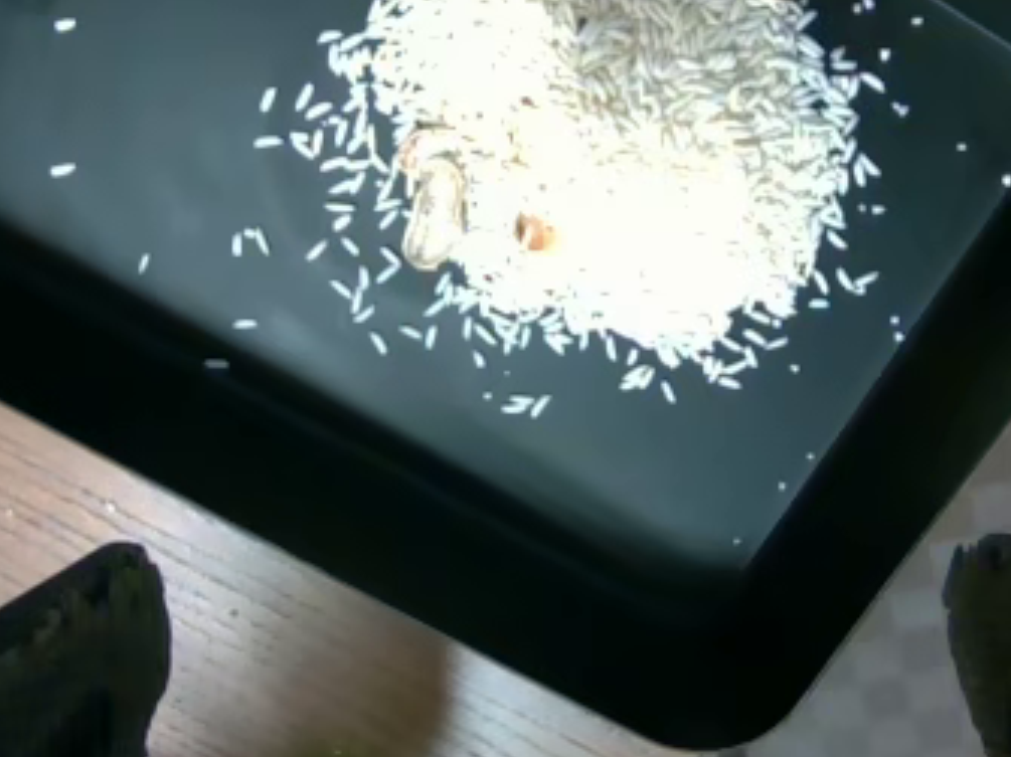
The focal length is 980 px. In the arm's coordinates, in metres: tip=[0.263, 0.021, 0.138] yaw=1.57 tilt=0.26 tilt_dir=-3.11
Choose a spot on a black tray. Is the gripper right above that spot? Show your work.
Black tray: pixel (647, 544)
Spot straight below the gripper: (552, 267)
Offset right in the image ≈ 0.025 m
Offset up in the image ≈ -0.075 m
Image right, in the arm's axes = (cos(yaw), sin(yaw)) = (cos(1.57), sin(1.57)) = (0.001, 1.000)
Image up, in the arm's axes = (-sin(yaw), cos(yaw)) = (-1.000, 0.001)
Move = offset right × image right + offset up × image up = 0.025 × (0.001, 1.000) + (-0.075) × (-1.000, 0.001) = (0.075, 0.025) m
New position = tip + move = (0.263, 0.021) + (0.075, 0.025) = (0.338, 0.046) m
Distance to move = √(0.075² + 0.025²) = 0.079 m
Lined up (within 0.02 m)? 0.079 ≥ 0.02, so no
